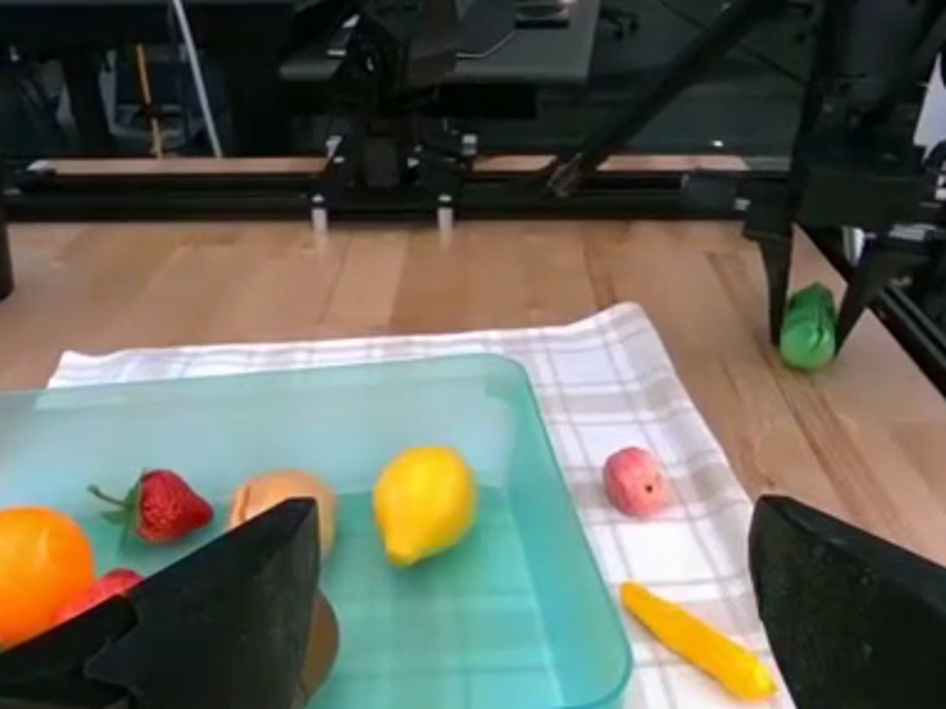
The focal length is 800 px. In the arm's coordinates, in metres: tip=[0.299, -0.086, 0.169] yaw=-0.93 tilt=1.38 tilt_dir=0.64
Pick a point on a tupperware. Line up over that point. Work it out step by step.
Tupperware: at (421, 658)
Going straight down, the gripper lands: below the image
Offset right in the image: about -0.019 m
Offset up in the image: about 0.130 m
Image right, in the arm's axes = (cos(yaw), sin(yaw)) = (cos(-0.93), sin(-0.93)) = (0.598, -0.802)
Image up, in the arm's axes = (-sin(yaw), cos(yaw)) = (0.802, 0.598)
Move = offset right * image right + offset up * image up = -0.019 * (0.598, -0.802) + 0.130 * (0.802, 0.598) = (0.093, 0.093) m
Target = tip + move = (0.299, -0.086) + (0.093, 0.093) = (0.392, 0.007) m
Length of the move = sqrt(0.093^2 + 0.093^2) = 0.132 m
Lined up to begin with (within 0.02 m)? 0.132 >= 0.02, so no
